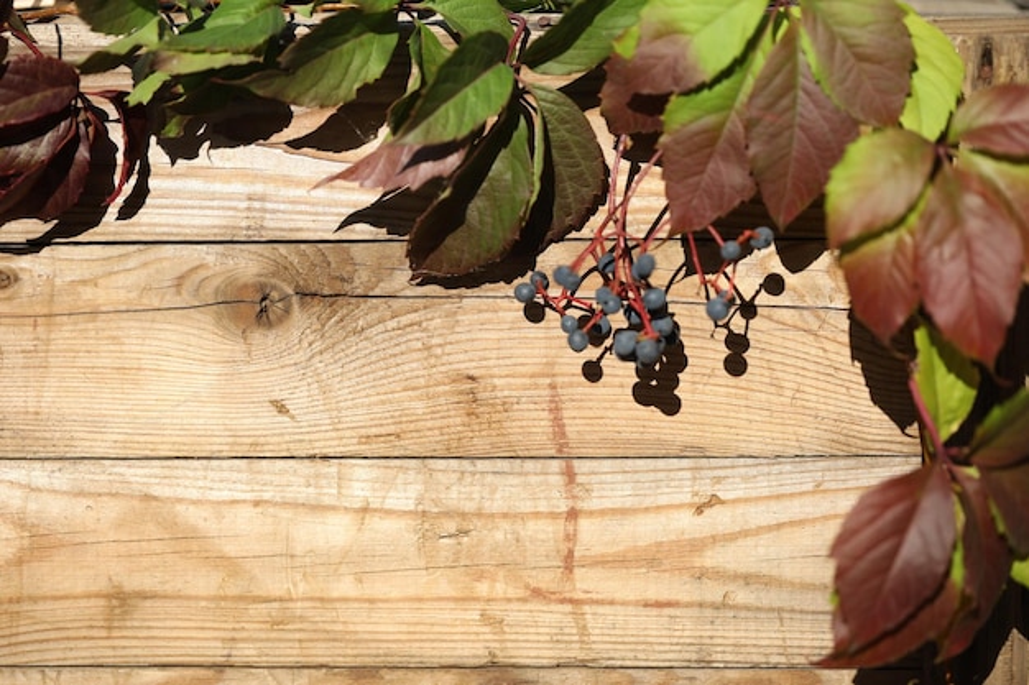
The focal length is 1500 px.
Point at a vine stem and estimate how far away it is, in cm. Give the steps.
Location: (927, 419)
Edges: (908, 375), (947, 462)
Size in the image = sqrt((947 - 908)^2 + (462 - 375)^2) = 95 px
True size ≈ 3.9 cm
Depth = focal length * true size / size in the image = 1500 * 3.9 / 95 = 61.6 cm
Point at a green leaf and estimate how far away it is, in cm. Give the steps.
Location: (793, 132)
Edges: (791, 22), (794, 217)
Size in the image = sqrt((794 - 791)^2 + (217 - 22)^2) = 195 px
True size ≈ 7.9 cm
Depth = focal length * true size / size in the image = 1500 * 7.9 / 195 = 60.8 cm
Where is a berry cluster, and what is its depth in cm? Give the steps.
Location: (633, 293)
Edges: (518, 299), (771, 240)
Size in the image = sqrt((771 - 518)^2 + (299 - 240)^2) = 260 px
True size ≈ 11.2 cm
Depth = focal length * true size / size in the image = 1500 * 11.2 / 260 = 64.6 cm
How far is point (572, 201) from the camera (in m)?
0.66
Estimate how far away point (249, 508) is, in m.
0.68
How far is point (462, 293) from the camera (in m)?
0.68
